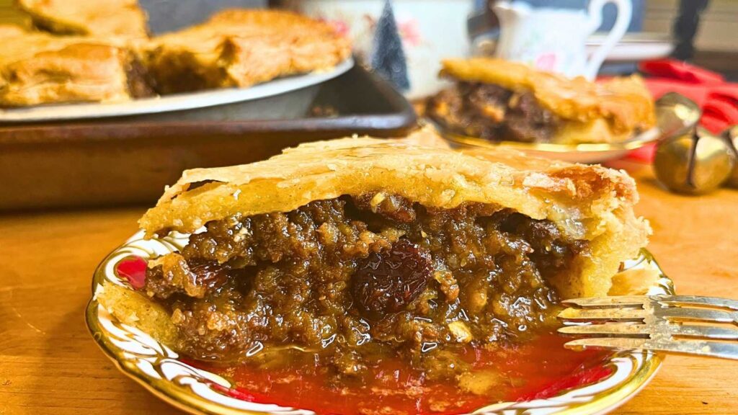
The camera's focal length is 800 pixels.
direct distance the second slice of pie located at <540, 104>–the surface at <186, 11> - 27.1 centimetres
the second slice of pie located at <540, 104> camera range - 36.9 centimetres
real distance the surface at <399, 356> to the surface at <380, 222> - 3.8 centimetres
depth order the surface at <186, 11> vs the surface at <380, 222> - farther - the surface at <186, 11>
